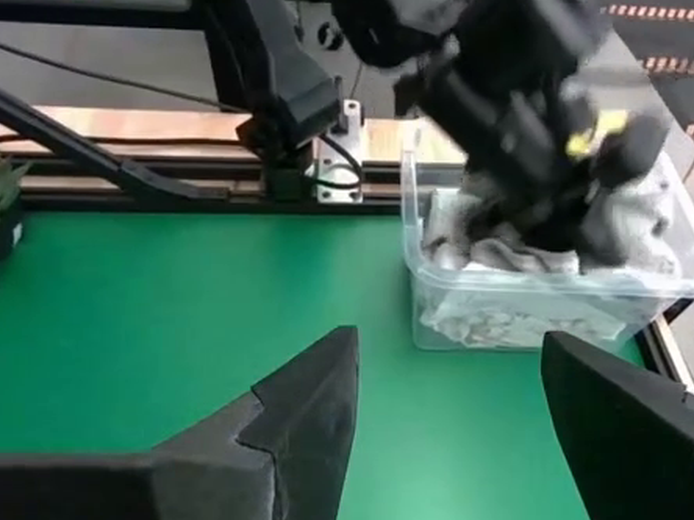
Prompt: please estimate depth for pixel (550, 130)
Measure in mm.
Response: 328 mm, roughly.

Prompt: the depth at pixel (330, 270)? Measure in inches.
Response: 22 in.

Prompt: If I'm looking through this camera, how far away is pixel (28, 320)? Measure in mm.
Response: That's 504 mm.

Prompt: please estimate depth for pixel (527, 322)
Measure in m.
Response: The camera is 0.43 m from pixel (527, 322).

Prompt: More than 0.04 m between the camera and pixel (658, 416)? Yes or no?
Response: Yes.

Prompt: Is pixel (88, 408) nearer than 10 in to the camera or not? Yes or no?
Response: No.

